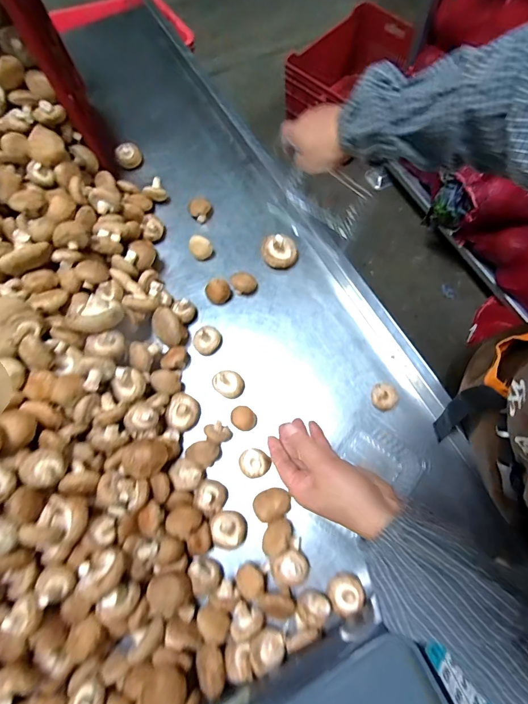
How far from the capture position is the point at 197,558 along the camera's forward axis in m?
0.504

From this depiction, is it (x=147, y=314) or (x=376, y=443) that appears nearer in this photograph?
(x=376, y=443)

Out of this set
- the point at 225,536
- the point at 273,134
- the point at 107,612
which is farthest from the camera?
the point at 273,134

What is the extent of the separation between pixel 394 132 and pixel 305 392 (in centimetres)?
40.6

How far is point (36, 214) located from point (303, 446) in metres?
0.548

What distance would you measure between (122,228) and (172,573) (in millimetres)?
527

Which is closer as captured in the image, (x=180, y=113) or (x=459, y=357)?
(x=180, y=113)

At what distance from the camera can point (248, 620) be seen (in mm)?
469

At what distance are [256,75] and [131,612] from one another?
2483mm

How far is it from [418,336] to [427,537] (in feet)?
3.993

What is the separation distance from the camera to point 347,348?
0.604 m

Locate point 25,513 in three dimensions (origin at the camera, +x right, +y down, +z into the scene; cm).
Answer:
(-27.6, 18.8, 44.8)

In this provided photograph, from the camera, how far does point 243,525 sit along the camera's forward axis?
515 mm

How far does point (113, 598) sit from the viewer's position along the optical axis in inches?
17.44

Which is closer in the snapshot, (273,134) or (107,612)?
(107,612)

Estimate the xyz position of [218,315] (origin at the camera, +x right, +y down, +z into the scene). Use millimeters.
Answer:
(-77, -67, 653)

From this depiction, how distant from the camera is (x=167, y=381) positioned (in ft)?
1.905

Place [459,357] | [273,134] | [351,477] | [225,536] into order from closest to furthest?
[351,477]
[225,536]
[459,357]
[273,134]

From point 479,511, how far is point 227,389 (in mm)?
414

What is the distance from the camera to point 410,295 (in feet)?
5.111

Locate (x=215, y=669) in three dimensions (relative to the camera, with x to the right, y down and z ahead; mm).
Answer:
(-55, 385, 445)

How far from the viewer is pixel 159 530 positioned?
49.2 cm

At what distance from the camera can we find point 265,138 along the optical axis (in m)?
1.974
